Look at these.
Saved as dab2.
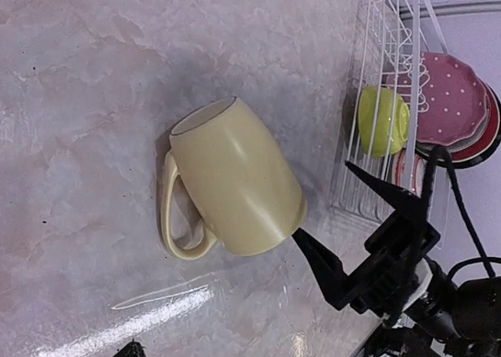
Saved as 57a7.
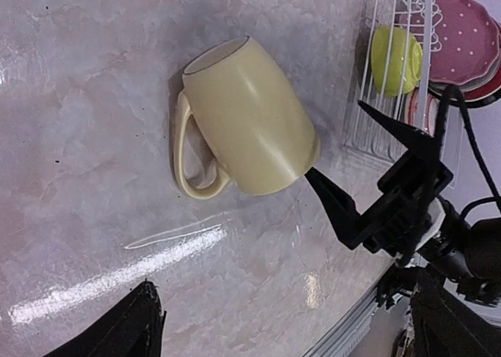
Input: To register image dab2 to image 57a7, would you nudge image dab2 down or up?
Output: up
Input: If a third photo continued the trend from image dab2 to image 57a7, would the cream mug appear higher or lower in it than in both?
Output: higher
